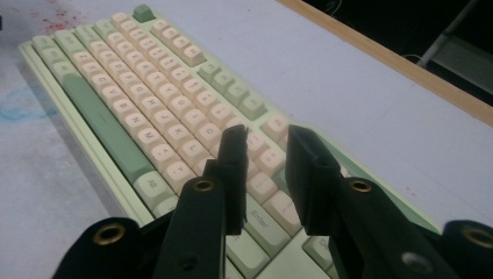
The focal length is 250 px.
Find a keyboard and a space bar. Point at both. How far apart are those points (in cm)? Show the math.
Keyboard: at (149, 98), depth ≈ 20.7 cm
Space bar: at (134, 165), depth ≈ 16.9 cm
Offset across the image ≈ 5.2 cm
Depth offset = 20.7 - 16.9 = 3.8 cm
Total distance = √(offset across the image² + depth offset²) = √(5.2² + 3.8²) = 6.4 cm
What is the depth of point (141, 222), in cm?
15.4
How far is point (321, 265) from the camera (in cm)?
15.0
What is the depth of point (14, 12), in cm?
30.0
